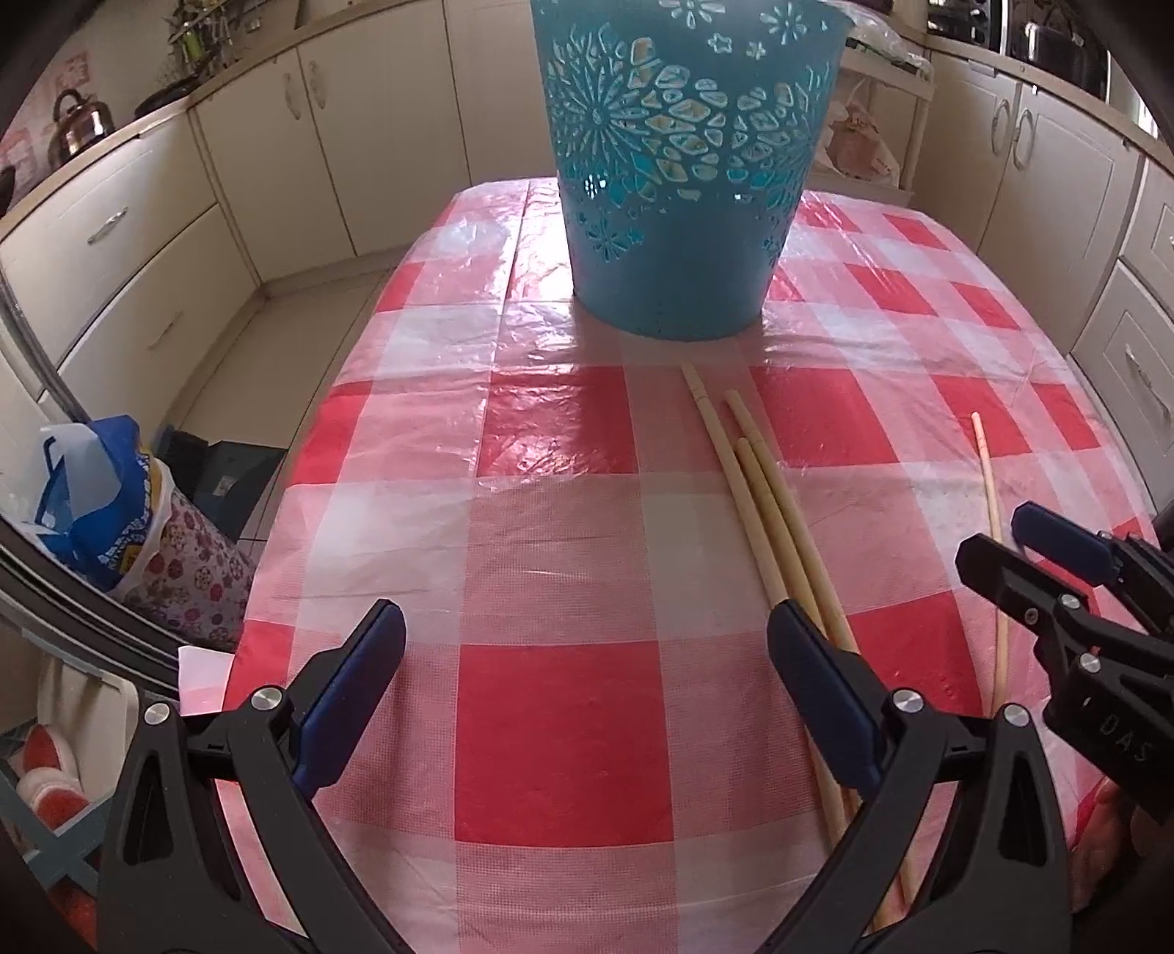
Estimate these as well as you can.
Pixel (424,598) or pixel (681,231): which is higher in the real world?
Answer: pixel (681,231)
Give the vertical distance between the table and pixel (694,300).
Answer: 22mm
